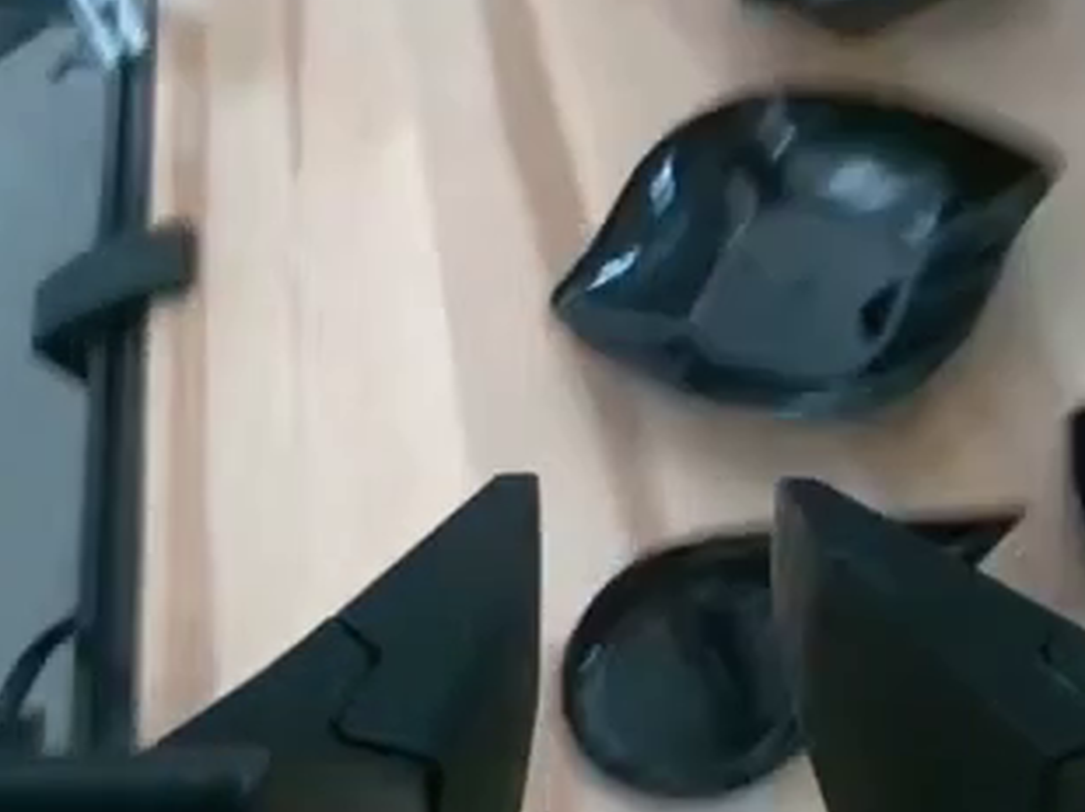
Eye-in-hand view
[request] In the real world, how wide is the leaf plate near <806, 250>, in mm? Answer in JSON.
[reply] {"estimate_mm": 87}
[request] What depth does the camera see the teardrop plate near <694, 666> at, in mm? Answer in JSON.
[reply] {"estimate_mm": 232}
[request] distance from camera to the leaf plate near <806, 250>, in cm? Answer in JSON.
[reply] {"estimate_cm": 26.0}
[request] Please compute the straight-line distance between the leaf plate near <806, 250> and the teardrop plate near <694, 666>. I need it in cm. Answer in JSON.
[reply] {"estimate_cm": 9.6}
